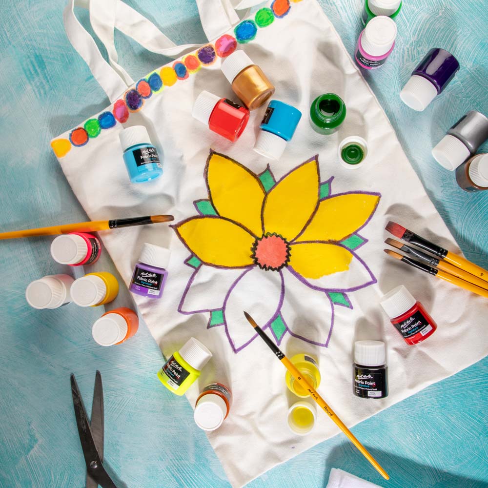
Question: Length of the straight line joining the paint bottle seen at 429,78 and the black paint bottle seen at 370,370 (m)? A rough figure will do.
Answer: 0.27 meters

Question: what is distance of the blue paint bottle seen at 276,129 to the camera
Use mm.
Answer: 481 millimeters

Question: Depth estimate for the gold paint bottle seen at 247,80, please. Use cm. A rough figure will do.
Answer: 48 centimeters

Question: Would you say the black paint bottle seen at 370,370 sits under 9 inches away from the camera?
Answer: no

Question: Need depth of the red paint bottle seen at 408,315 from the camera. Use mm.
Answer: 472 millimeters

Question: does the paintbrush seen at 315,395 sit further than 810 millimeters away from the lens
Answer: no

